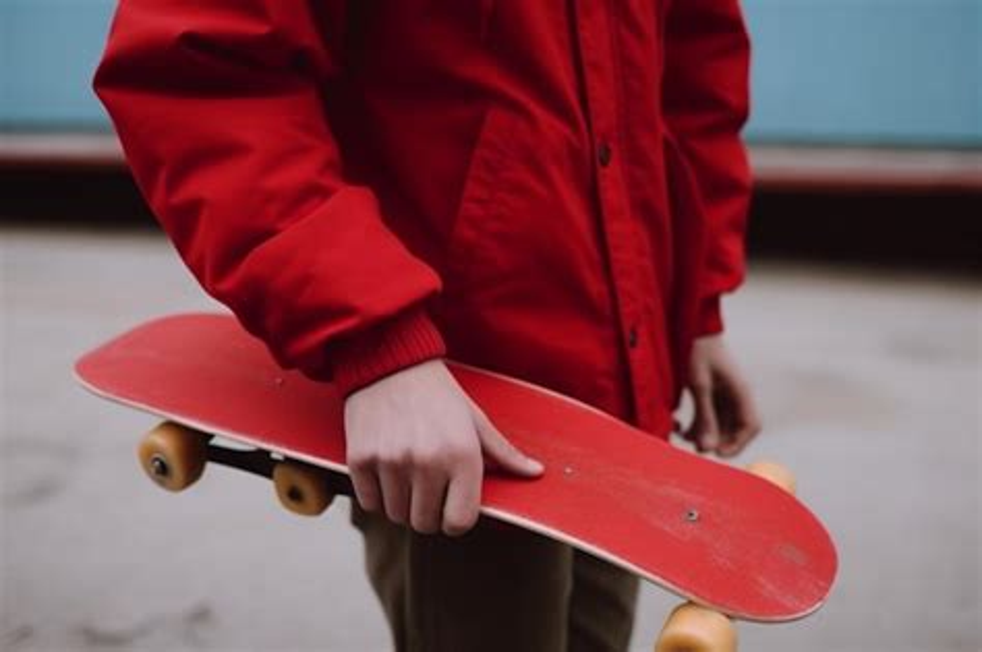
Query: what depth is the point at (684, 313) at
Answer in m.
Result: 1.55
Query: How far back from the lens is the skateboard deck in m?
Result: 1.33
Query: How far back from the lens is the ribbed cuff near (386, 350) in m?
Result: 1.15
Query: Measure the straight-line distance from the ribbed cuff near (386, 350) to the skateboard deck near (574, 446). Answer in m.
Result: 0.25
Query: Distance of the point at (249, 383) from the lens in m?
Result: 1.37
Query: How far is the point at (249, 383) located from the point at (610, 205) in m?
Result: 0.36
